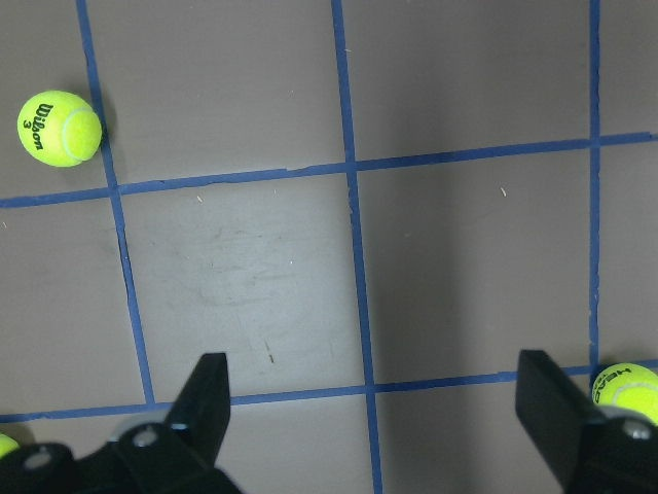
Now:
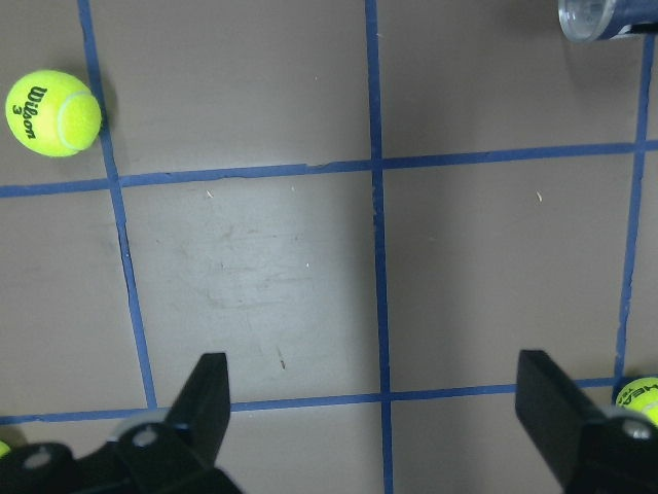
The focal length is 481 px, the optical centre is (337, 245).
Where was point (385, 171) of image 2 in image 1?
[358, 172]
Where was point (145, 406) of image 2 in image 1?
[143, 402]
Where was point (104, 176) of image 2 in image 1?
[105, 185]
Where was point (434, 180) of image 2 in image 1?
[404, 180]
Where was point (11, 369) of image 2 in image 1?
[20, 369]
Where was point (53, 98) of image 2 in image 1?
[59, 113]
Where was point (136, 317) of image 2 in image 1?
[134, 316]
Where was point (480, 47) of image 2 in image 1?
[439, 58]
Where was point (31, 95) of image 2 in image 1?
[39, 111]
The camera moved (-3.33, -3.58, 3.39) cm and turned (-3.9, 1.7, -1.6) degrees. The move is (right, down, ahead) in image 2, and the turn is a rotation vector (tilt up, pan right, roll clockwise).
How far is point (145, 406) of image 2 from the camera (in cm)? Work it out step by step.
Same point in image 1: (143, 402)
Lens distortion: small
Corrected for the turn = (143, 402) rotated by (3.9, -1.7, 1.6) degrees = (126, 363)
Parallax in y = 363 - 406 = -43 px
Pixels from centre = 363 - 245 = 118 px
Depth = (focal length · move down - pixels from centre · move ahead) / parallax = (481 · (-3.58) - 118 · 3.39) / (-43) = (-1721.98 - 400.02) / (-43) = -2122 / (-43) = 49.3 cm
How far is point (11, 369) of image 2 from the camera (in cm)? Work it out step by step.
Same point in image 1: (20, 369)
Lens distortion: small
Corrected for the turn = (20, 369) rotated by (3.9, -1.7, 1.6) degrees = (1, 328)
Parallax in y = 328 - 369 = -41 px
Pixels from centre = 328 - 245 = 83 px
Depth = (focal length · move down - pixels from centre · move ahead) / parallax = (481 · (-3.58) - 83 · 3.39) / (-41) = (-1721.98 - 281.37) / (-41) = -2003.35 / (-41) = 48.9 cm
